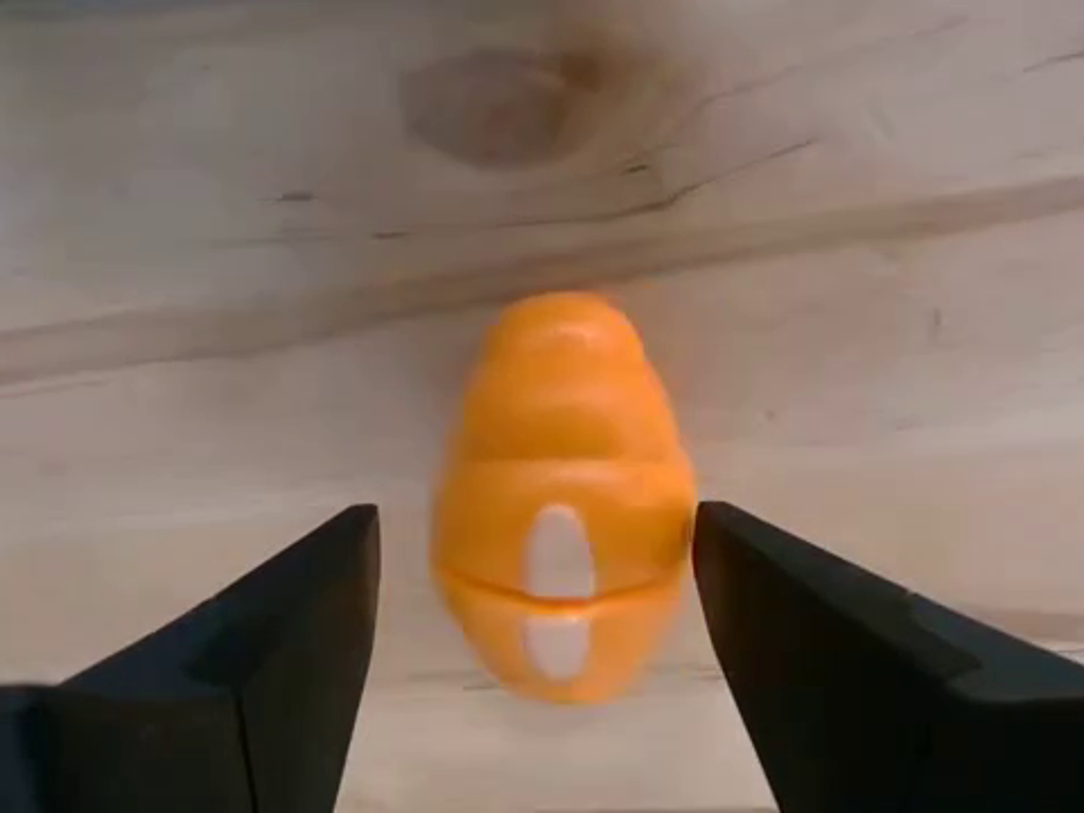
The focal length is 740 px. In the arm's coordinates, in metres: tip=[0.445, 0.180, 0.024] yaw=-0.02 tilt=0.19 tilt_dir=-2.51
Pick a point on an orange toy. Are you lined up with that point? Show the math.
Orange toy: at (565, 531)
Spot straight below the gripper: (549, 534)
Gap right in the picture ~ 0.003 m
Gap up in the picture ~ 0.003 m
Picture right, in the arm's axes = (cos(yaw), sin(yaw)) = (cos(-0.02), sin(-0.02)) = (1.000, -0.020)
Picture up, in the arm's axes = (-sin(yaw), cos(yaw)) = (0.020, 1.000)
Move = gap right * picture right + gap up * picture up = 0.003 * (1.000, -0.020) + 0.003 * (0.020, 1.000) = (0.003, 0.003) m
Goal = tip + move = (0.445, 0.180) + (0.003, 0.003) = (0.448, 0.183) m
Distance to move = sqrt(0.003**2 + 0.003**2) = 0.004 m
Lined up (within 0.02 m)? 0.004 < 0.02, so yes
